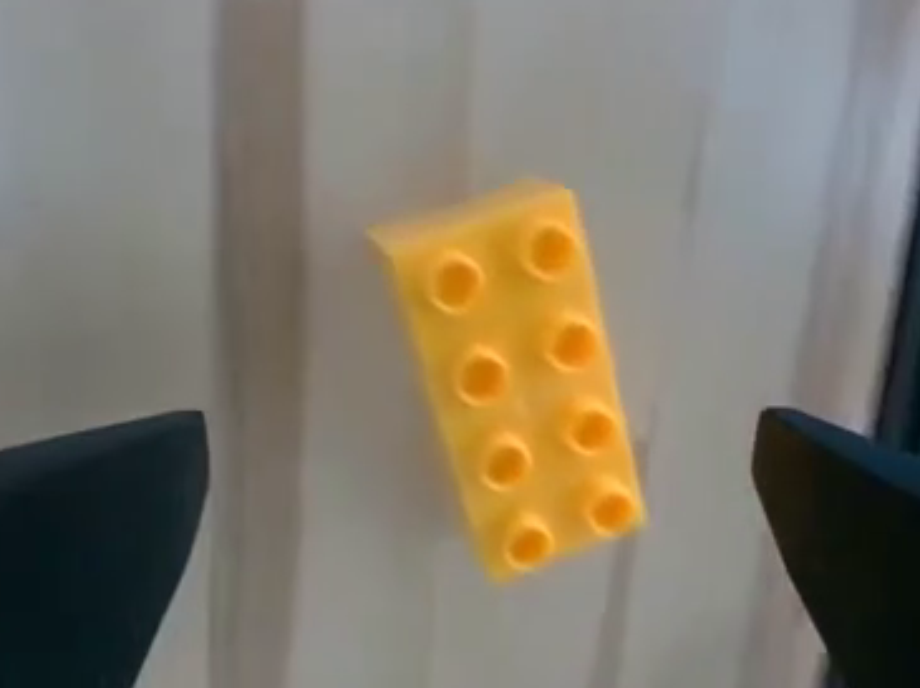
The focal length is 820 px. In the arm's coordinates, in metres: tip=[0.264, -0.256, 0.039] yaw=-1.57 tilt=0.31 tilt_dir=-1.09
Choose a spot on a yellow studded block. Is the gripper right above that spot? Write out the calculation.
Yellow studded block: at (510, 381)
Where the gripper would land: (440, 402)
Error right in the image ≈ 0.011 m
Error up in the image ≈ 0.003 m
Image right, in the arm's axes = (cos(yaw), sin(yaw)) = (cos(-1.57), sin(-1.57)) = (0.001, -1.000)
Image up, in the arm's axes = (-sin(yaw), cos(yaw)) = (1.000, 0.001)
Move = error right × image right + error up × image up = 0.011 × (0.001, -1.000) + 0.003 × (1.000, 0.001) = (0.003, -0.011) m
Goal = tip + move = (0.264, -0.256) + (0.003, -0.011) = (0.267, -0.267) m
Distance to move = √(0.003² + (-0.011)²) = 0.011 m
Lined up (within 0.02 m)? 0.011 < 0.02, so yes
